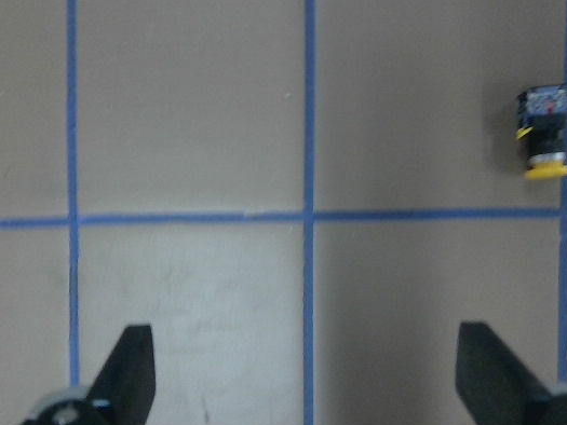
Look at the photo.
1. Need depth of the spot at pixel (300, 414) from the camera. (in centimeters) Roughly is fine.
About 50 cm.
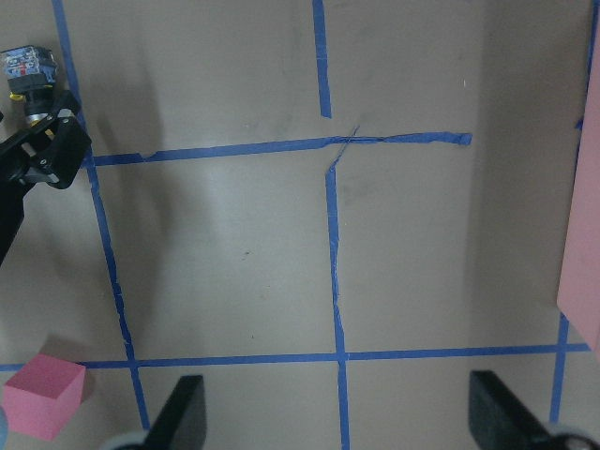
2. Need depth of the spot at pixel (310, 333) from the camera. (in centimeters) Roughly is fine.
About 48 cm.
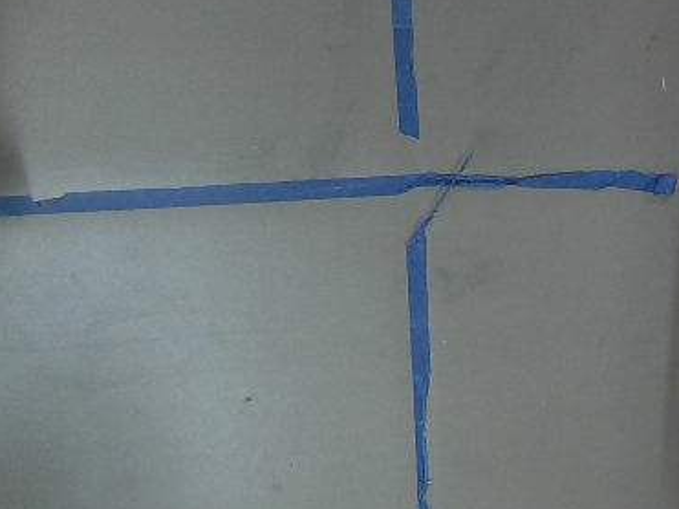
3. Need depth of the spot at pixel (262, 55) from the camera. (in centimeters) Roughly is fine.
About 42 cm.
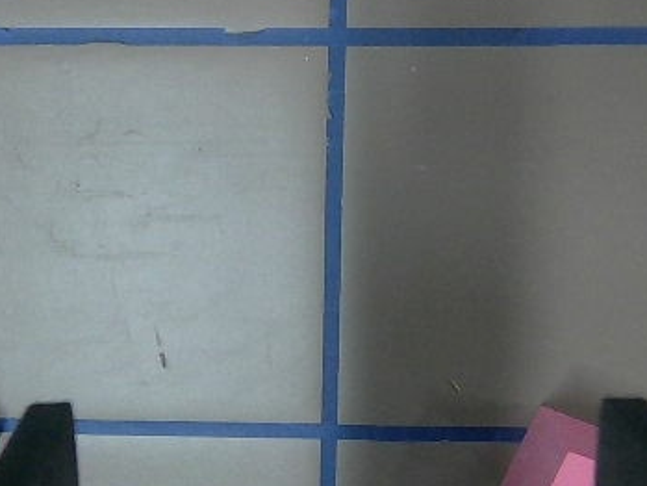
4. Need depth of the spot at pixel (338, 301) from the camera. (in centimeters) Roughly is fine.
About 52 cm.
